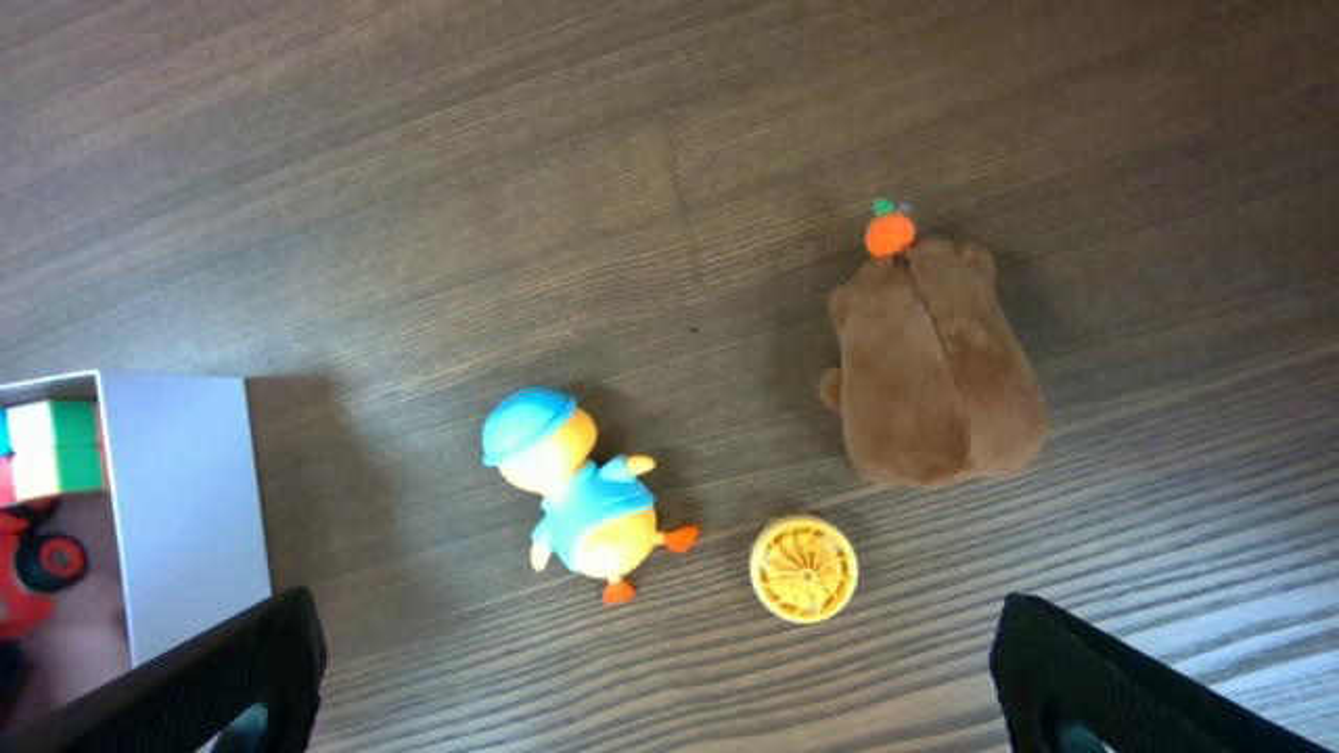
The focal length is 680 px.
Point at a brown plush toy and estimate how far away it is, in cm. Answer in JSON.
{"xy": [932, 390], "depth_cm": 26.7}
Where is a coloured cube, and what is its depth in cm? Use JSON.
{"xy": [53, 421], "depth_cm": 34.1}
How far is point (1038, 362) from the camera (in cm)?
34.4
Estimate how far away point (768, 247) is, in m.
0.361
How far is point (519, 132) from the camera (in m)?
0.378
